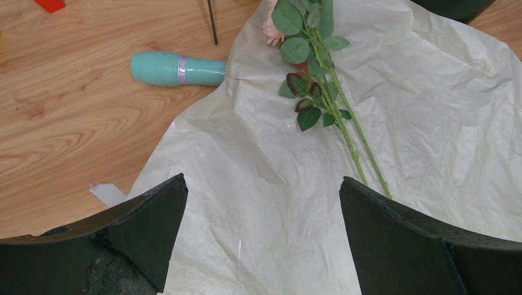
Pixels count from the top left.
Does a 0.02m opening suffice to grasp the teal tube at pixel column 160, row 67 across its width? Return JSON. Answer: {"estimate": false}
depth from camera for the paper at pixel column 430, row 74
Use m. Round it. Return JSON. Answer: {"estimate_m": 0.38}
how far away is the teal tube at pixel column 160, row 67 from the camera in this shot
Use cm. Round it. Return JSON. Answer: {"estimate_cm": 33}
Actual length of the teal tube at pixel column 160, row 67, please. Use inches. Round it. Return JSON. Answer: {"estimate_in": 5}
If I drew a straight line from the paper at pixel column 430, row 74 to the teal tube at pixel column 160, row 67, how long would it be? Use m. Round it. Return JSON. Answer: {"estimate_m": 0.37}
